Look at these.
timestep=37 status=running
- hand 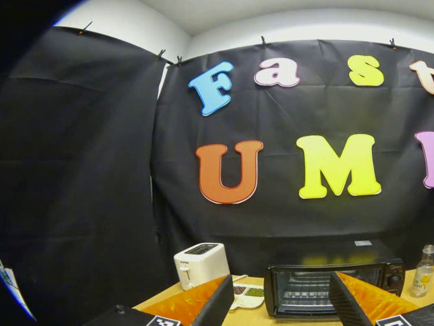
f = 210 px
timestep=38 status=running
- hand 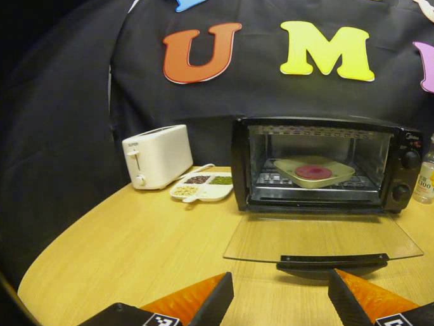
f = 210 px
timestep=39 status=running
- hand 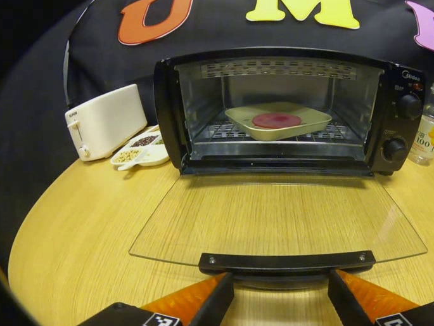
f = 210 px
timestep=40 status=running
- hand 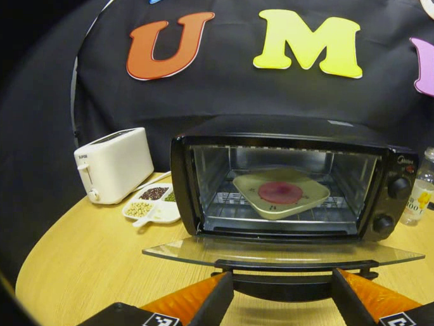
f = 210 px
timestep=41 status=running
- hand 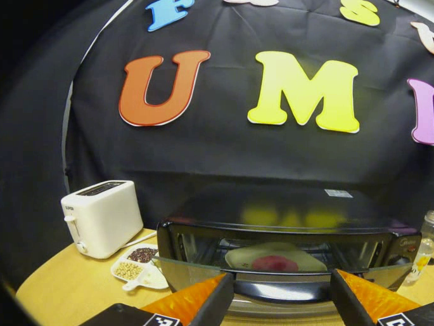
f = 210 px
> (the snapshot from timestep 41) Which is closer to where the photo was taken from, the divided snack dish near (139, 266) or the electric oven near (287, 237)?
electric oven
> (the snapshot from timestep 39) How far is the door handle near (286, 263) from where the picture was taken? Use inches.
4.9
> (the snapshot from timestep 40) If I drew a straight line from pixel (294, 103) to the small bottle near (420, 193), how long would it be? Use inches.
15.7
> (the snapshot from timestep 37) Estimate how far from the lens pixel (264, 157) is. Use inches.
31.7
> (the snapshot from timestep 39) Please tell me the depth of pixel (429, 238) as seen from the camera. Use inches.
4.3
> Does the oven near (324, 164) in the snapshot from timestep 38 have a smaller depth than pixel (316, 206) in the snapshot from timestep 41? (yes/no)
no
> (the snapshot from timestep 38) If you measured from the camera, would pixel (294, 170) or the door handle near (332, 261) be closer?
door handle near (332, 261)
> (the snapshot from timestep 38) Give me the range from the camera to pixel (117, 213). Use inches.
16.8
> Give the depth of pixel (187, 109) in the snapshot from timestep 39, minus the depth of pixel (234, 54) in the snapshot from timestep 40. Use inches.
-9.7
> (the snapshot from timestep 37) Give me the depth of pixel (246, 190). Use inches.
31.1
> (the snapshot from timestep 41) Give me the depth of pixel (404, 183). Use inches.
16.3
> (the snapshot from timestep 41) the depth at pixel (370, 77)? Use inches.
17.9
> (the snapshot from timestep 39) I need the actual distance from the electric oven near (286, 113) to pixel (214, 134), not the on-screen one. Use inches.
4.8
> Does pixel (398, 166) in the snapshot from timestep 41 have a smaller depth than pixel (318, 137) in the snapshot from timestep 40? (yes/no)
no
